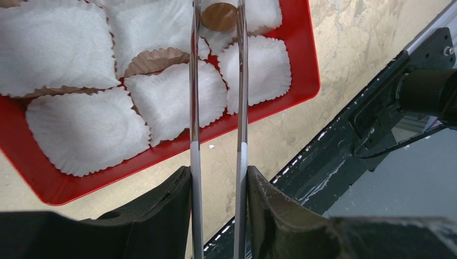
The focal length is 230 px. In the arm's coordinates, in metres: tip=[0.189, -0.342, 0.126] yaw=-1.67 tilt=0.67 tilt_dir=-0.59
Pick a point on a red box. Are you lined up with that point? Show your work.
Red box: at (59, 188)
Where the gripper would land if lowered straight down: (193, 136)
Offset right in the image ~ -0.113 m
Offset up in the image ~ -0.030 m
Image right, in the arm's axes = (cos(yaw), sin(yaw)) = (cos(-1.67), sin(-1.67)) = (-0.099, -0.995)
Image up, in the arm's axes = (-sin(yaw), cos(yaw)) = (0.995, -0.099)
Move = offset right * image right + offset up * image up = -0.113 * (-0.099, -0.995) + (-0.030) * (0.995, -0.099) = (-0.019, 0.115) m
New position = tip + move = (0.189, -0.342) + (-0.019, 0.115) = (0.170, -0.227) m
Length of the move = sqrt((-0.019)**2 + 0.115**2) = 0.117 m
Lined up (within 0.02 m)? 0.117 >= 0.02, so no
